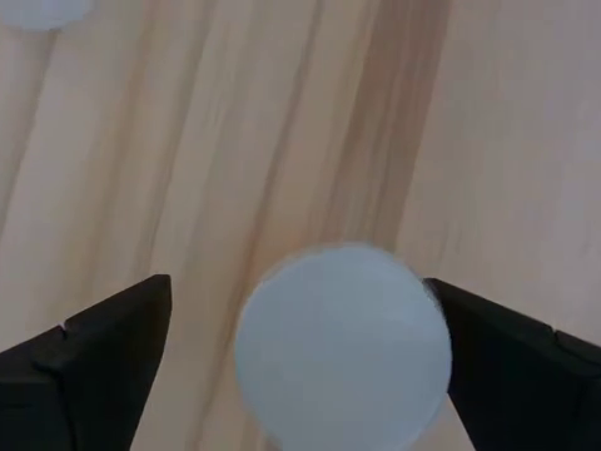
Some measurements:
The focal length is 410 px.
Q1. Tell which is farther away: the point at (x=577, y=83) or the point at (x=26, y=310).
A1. The point at (x=577, y=83).

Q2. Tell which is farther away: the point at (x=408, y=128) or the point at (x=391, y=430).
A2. The point at (x=408, y=128).

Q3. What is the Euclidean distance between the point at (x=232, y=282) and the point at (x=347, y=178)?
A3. 5.5 cm.

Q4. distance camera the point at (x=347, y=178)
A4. 14.8 cm.

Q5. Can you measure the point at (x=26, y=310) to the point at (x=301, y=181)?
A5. 10.6 cm.

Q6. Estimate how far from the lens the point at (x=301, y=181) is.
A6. 14.6 cm.

